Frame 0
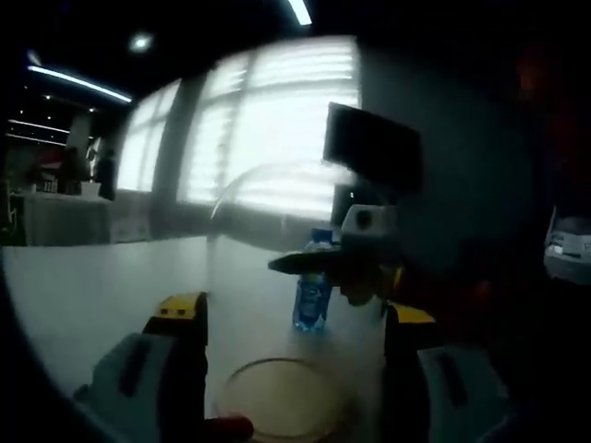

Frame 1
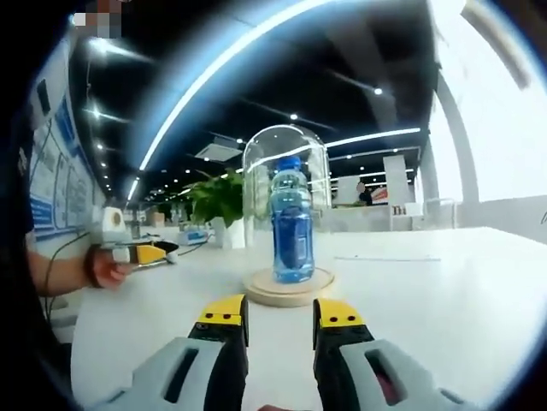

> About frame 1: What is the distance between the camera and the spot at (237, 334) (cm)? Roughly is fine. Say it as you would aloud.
Seven centimetres.
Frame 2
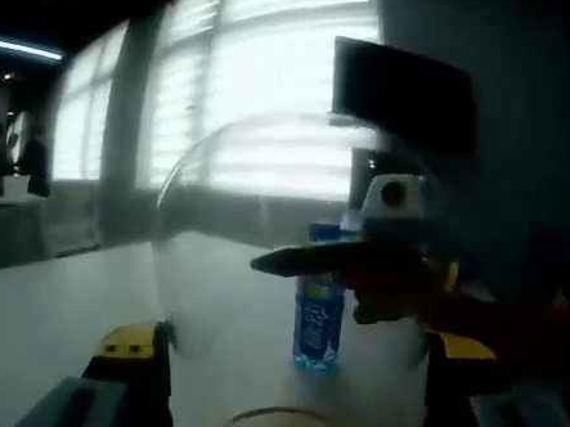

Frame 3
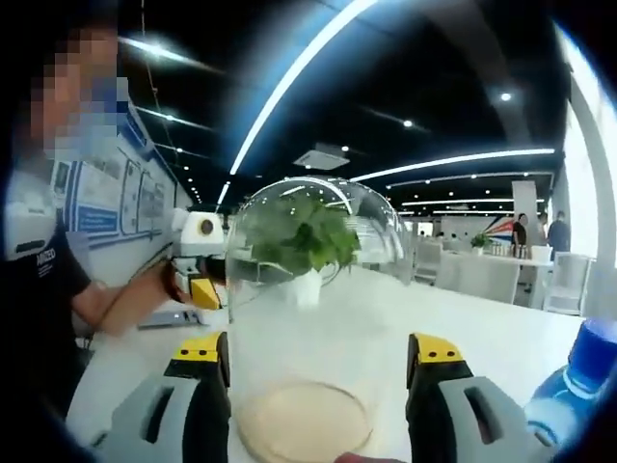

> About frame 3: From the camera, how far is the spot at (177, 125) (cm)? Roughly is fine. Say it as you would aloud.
Two hundred sixty-eight centimetres.
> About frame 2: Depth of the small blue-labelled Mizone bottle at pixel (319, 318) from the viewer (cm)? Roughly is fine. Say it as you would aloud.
Thirty-four centimetres.
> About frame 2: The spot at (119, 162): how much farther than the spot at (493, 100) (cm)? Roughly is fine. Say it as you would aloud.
One hundred seven centimetres.
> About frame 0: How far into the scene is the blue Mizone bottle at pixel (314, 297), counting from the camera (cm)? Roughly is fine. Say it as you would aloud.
Thirty-four centimetres.
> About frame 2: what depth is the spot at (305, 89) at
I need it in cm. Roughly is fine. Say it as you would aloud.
One hundred thirty-seven centimetres.
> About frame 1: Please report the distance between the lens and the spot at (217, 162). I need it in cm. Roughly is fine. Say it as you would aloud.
Four hundred fifty-nine centimetres.
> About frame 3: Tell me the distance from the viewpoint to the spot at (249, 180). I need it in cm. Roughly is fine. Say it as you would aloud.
Five hundred twenty-three centimetres.
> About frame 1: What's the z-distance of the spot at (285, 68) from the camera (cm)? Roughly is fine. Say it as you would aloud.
One hundred ninety-five centimetres.
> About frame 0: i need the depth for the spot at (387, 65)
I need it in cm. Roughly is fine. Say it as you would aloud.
One hundred twenty centimetres.
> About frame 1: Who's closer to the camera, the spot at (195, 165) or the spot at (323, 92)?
The spot at (323, 92).
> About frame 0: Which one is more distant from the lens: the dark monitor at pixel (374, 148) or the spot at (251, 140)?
The spot at (251, 140).
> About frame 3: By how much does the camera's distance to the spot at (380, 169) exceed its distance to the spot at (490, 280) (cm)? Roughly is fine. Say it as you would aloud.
Three hundred fifty-seven centimetres.
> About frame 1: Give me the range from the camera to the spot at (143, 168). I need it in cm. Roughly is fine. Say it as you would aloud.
Three hundred ninety-one centimetres.
